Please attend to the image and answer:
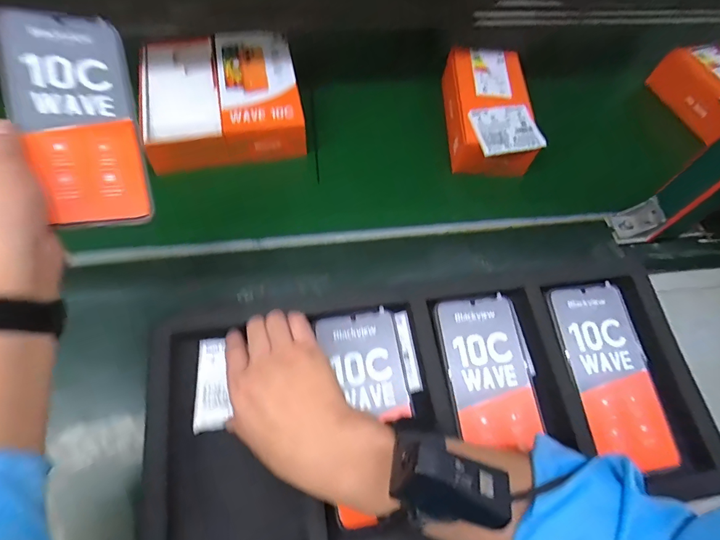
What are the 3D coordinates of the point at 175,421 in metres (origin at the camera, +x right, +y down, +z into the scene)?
(-0.153, 0.125, 0.336)

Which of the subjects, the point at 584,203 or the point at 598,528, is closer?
the point at 598,528

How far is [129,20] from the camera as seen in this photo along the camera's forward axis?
0.677 m

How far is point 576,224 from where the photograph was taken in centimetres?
51.1

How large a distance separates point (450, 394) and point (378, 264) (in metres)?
0.171

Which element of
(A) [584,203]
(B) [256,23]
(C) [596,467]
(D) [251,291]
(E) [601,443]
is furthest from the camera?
(A) [584,203]

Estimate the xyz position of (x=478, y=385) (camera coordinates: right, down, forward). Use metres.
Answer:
(0.107, 0.104, 0.366)

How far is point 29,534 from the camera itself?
0.722 ft

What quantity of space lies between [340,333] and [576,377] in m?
0.225

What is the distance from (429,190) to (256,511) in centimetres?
44.0

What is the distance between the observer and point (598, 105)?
33.76 inches

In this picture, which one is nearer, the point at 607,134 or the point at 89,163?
the point at 89,163

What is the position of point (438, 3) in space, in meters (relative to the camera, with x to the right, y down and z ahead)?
(0.248, -0.840, 1.278)

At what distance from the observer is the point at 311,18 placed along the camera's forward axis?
0.675 meters

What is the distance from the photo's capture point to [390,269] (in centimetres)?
46.7

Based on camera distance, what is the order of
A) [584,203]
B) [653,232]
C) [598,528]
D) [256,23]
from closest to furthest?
[598,528] < [653,232] < [256,23] < [584,203]

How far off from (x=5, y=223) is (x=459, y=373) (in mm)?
348

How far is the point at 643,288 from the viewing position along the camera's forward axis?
41.4 cm

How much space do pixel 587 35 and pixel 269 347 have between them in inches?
38.60

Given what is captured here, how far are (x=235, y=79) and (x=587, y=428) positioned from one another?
56.1 centimetres

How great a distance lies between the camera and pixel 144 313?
1.379 feet

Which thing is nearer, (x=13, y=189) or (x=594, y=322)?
(x=13, y=189)

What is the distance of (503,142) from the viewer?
513 mm
